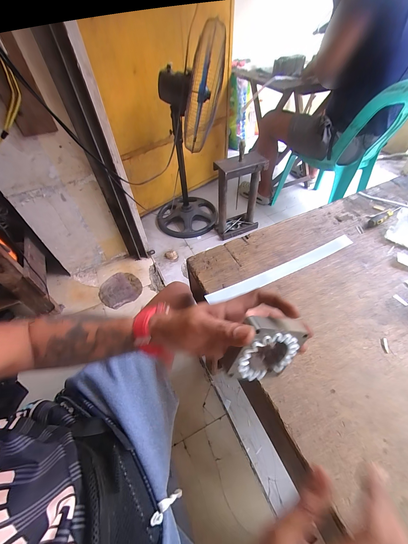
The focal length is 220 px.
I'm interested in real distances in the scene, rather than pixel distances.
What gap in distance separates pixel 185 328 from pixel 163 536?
0.308m

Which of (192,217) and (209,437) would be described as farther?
(192,217)

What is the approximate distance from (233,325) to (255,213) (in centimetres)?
148.2

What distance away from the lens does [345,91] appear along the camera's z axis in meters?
1.115

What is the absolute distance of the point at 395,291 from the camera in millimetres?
395

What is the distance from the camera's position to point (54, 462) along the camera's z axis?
288 millimetres

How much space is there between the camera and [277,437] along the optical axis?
36.2 cm

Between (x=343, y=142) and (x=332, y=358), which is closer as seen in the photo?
(x=332, y=358)

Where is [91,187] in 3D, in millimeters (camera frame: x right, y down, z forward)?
(-431, -326, 854)

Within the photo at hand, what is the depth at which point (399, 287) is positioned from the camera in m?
0.400

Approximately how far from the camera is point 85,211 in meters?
0.912

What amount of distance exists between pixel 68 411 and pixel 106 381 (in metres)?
0.074

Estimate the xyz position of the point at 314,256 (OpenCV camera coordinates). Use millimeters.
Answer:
(224, -31, 448)

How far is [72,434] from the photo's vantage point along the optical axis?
343 mm

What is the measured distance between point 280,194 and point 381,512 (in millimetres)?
1722

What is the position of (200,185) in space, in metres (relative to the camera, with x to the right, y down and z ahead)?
(-0.028, -0.707, 1.814)

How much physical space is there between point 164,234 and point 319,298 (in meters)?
1.240

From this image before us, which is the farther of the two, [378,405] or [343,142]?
[343,142]

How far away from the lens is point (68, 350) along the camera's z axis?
308 mm

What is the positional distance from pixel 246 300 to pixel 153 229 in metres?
1.389

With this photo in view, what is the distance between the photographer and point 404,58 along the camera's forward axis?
90.4 centimetres

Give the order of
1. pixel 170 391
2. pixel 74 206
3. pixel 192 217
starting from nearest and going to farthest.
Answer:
pixel 170 391 → pixel 74 206 → pixel 192 217

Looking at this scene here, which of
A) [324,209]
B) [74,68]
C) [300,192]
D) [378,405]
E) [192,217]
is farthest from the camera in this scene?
[300,192]
